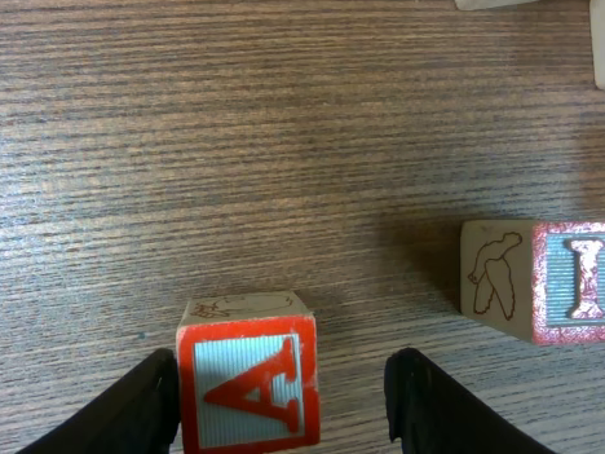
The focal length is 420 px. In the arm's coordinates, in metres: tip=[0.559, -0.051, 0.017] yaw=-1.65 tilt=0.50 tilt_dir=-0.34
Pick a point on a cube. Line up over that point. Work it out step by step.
Cube: pixel (247, 370)
Spot straight below the gripper: (287, 370)
Offset right in the image ≈ -0.009 m
Offset up in the image ≈ 0.002 m
Image right, in the arm's axes = (cos(yaw), sin(yaw)) = (cos(-1.65), sin(-1.65)) = (-0.079, -0.997)
Image up, in the arm's axes = (-sin(yaw), cos(yaw)) = (0.997, -0.079)
Move = offset right × image right + offset up × image up = -0.009 × (-0.079, -0.997) + 0.002 × (0.997, -0.079) = (0.003, 0.009) m
New position = tip + move = (0.559, -0.051) + (0.003, 0.009) = (0.562, -0.042) m
Distance to move = √(0.003² + 0.009²) = 0.009 m
Lined up before moving (within 0.02 m)? 0.009 < 0.02, so yes
